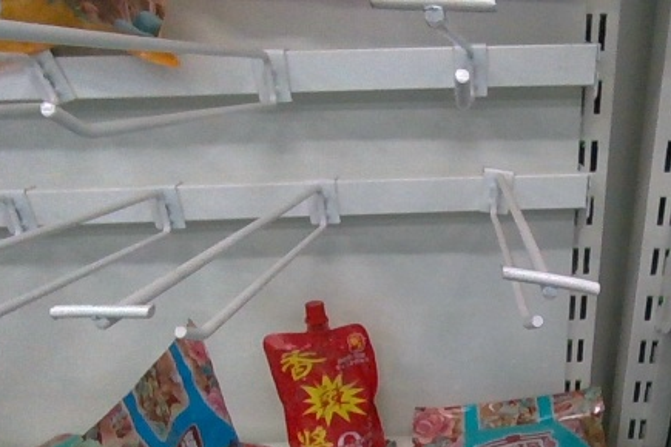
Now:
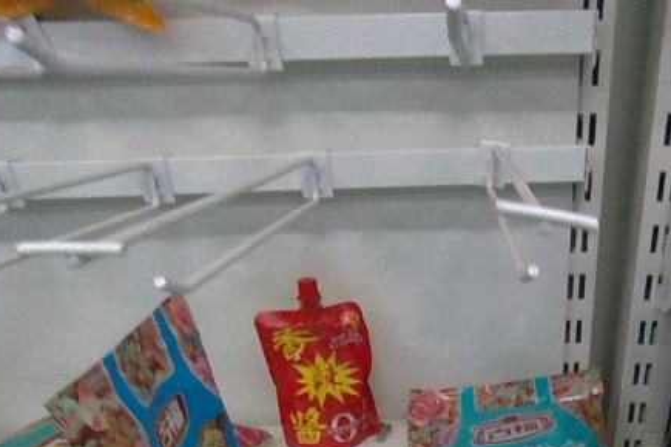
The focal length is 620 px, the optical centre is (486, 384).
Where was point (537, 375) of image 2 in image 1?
[539, 393]
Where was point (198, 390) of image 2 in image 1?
[211, 420]
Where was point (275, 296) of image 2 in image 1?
[283, 315]
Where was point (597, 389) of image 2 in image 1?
[598, 407]
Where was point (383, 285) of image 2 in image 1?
[388, 307]
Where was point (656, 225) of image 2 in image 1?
[656, 249]
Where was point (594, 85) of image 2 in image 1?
[596, 113]
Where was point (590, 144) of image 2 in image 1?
[591, 170]
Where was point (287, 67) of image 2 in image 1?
[296, 98]
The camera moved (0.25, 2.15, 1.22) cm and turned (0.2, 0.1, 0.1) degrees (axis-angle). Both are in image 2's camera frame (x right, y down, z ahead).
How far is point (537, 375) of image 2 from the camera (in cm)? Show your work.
Match in image 1: (539, 393)
Lens distortion: small
Without the rotation = (539, 393) rotated by (-0.2, -0.1, -0.1) degrees = (538, 395)
Parallax in y = 395 - 375 = 20 px
Pixels from centre = 395 - 384 = 11 px
Depth = (focal length * move down - pixels from centre * move ahead) / parallax = (620 * 2.15 - 11 * 1.22) / 20 = (1333 - 13.42) / 20 = 1319.58 / 20 = 66.0 cm
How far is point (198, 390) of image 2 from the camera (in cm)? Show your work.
Match in image 1: (211, 420)
Lens distortion: small
Without the rotation = (211, 420) rotated by (-0.2, -0.1, -0.1) degrees = (210, 423)
Parallax in y = 423 - 390 = 33 px
Pixels from centre = 423 - 384 = 39 px
Depth = (focal length * move down - pixels from centre * move ahead) / parallax = (620 * 2.15 - 39 * 1.22) / 33 = (1333 - 47.58) / 33 = 1285.42 / 33 = 39.0 cm
